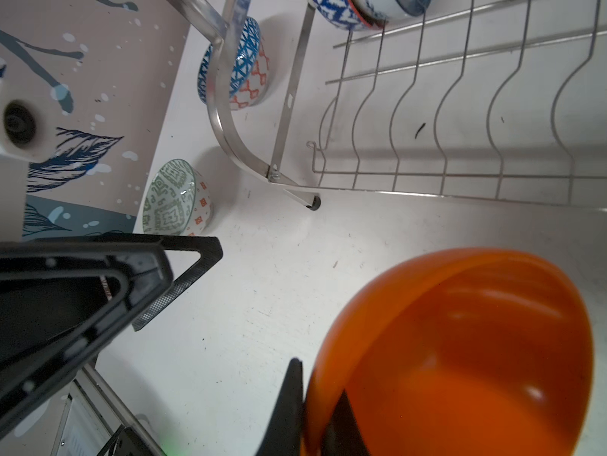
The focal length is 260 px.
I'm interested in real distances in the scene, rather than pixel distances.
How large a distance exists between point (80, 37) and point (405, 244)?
0.618 metres

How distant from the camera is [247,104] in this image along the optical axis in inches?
13.63

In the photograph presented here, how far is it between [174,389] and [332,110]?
0.405m

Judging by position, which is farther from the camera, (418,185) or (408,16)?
(418,185)

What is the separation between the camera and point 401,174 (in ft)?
0.794

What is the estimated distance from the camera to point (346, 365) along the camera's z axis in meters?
0.065

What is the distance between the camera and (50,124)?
0.144m

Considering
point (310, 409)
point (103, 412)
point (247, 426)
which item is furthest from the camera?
point (103, 412)

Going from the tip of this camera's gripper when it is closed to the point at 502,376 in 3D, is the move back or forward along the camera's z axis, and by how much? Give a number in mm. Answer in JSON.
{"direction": "forward", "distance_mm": 21}

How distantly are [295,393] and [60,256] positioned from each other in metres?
0.084

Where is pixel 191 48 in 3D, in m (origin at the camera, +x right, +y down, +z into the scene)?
(-0.223, -0.336, 0.513)

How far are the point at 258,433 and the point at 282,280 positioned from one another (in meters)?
0.154

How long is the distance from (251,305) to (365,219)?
170mm

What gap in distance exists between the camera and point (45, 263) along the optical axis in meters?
0.084

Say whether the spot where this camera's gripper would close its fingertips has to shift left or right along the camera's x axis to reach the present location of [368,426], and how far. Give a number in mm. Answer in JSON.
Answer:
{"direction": "right", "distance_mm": 26}

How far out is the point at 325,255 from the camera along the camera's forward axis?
0.897 ft

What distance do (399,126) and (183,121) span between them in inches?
15.72

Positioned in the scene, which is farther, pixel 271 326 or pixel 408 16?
pixel 271 326

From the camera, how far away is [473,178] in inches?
8.23

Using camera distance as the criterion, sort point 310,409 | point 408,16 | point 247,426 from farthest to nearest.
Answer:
1. point 247,426
2. point 408,16
3. point 310,409

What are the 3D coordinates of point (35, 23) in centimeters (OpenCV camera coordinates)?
(-41.7, -29.9, 41.0)

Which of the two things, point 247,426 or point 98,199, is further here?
point 98,199

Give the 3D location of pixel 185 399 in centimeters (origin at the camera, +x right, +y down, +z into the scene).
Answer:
(-15.6, 21.3, 34.9)

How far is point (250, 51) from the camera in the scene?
302 millimetres

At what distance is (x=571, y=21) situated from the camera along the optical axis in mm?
188

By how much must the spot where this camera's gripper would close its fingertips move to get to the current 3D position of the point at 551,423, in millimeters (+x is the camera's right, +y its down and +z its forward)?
(105, 30, 12)

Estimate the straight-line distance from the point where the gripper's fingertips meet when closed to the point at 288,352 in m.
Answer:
0.198
